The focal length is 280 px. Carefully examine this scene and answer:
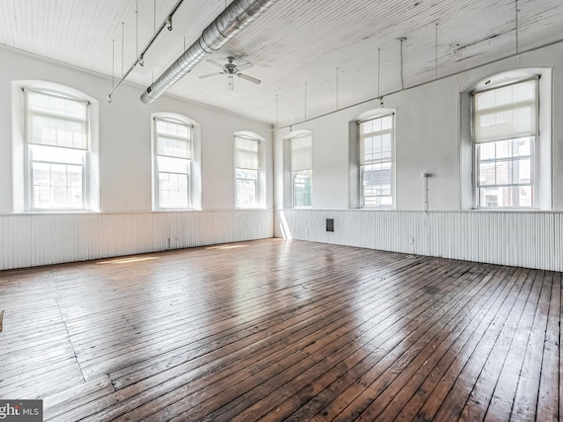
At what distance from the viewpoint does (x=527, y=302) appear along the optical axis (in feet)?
10.1

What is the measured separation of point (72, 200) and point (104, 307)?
153 inches

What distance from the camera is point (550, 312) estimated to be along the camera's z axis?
2.79 metres

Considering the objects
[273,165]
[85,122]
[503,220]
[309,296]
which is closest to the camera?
[309,296]

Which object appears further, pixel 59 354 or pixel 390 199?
pixel 390 199

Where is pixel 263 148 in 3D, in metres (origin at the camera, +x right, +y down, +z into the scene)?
(-0.58, -2.09, 9.36)

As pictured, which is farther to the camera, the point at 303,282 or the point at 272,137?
the point at 272,137

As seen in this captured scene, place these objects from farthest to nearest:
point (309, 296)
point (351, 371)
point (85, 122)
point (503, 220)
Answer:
point (85, 122), point (503, 220), point (309, 296), point (351, 371)

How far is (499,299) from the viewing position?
3.21 metres

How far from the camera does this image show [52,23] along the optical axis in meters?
4.24

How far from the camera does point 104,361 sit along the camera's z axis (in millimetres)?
2069

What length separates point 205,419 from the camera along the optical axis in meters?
1.48

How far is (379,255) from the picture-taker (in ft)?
20.0

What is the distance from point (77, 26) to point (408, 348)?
600cm

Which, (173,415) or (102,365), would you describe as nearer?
(173,415)

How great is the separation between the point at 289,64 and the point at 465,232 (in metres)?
4.85

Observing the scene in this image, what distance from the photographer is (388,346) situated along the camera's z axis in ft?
7.15

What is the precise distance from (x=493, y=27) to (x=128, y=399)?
6.20 meters

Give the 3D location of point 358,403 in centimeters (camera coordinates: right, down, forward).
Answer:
(44, 109, 156)

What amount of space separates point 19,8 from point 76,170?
2.89m

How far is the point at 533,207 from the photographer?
4.90m

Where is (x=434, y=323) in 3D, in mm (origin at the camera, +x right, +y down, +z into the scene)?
(1446, 1060, 2567)

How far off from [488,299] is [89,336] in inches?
164
